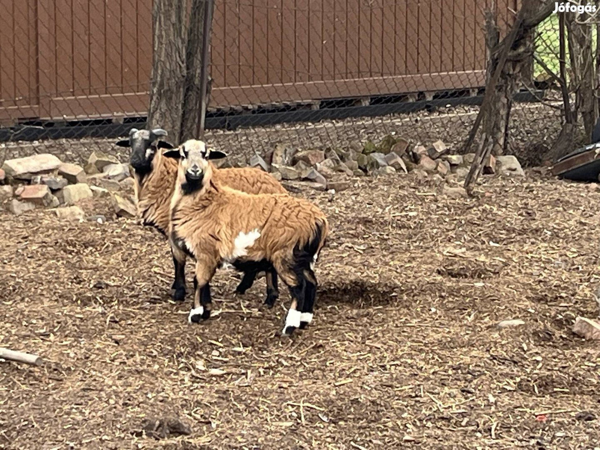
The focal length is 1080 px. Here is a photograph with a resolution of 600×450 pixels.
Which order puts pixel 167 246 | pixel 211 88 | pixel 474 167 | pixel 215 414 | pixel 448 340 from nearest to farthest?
pixel 215 414 → pixel 448 340 → pixel 167 246 → pixel 474 167 → pixel 211 88

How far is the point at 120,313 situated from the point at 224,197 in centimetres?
93

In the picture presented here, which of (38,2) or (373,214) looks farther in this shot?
(38,2)

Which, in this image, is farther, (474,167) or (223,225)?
(474,167)

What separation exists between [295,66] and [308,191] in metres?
3.27

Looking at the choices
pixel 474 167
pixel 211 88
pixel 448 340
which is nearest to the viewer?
pixel 448 340

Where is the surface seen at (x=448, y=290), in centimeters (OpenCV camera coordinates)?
(92, 41, 674)

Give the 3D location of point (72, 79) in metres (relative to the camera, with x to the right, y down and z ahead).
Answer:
(-2.34, -1.49, 11.16)

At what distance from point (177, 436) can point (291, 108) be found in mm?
8164

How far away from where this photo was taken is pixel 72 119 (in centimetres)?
1102

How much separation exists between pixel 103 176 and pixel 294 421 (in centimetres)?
507

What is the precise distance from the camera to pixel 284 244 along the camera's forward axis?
586 centimetres

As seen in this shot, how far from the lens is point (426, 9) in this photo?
43.7 ft

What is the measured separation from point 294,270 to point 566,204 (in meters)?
4.11

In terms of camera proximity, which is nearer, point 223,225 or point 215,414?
point 215,414

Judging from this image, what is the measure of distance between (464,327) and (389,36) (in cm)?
752

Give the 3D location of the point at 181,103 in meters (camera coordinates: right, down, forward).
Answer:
(-1.00, -1.03, 9.20)

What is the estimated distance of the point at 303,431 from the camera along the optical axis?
4770 mm

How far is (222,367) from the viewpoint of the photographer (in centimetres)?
554

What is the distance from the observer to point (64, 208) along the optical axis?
8.55 meters

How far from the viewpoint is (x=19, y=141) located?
10727 millimetres

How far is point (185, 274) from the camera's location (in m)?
7.24

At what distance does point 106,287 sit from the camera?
6.84 meters
